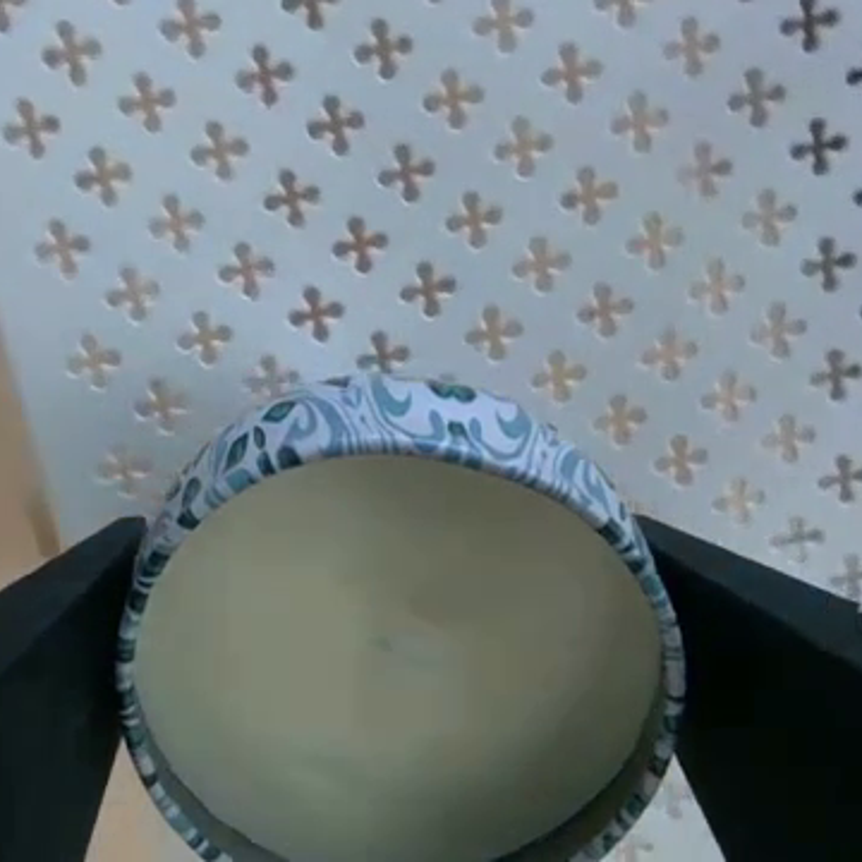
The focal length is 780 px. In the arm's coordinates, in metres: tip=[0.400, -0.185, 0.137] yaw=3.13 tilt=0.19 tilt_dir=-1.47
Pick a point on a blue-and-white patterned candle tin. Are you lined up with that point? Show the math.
Blue-and-white patterned candle tin: pixel (398, 597)
Spot straight below the gripper: (399, 558)
Offset right in the image ≈ -0.003 m
Offset up in the image ≈ 0.006 m, ignoring height (the point only appears below the landing spot because of the viewpoint)
Image right, in the arm's axes = (cos(yaw), sin(yaw)) = (cos(3.13), sin(3.13)) = (-1.000, 0.012)
Image up, in the arm's axes = (-sin(yaw), cos(yaw)) = (-0.012, -1.000)
Move = offset right * image right + offset up * image up = -0.003 * (-1.000, 0.012) + 0.006 * (-0.012, -1.000) = (0.003, -0.006) m
Target = tip + move = (0.400, -0.185) + (0.003, -0.006) = (0.403, -0.191) m
Length of the move = sqrt(0.003^2 + (-0.006)^2) = 0.007 m
Lined up (within 0.02 m)? 0.007 < 0.02, so yes
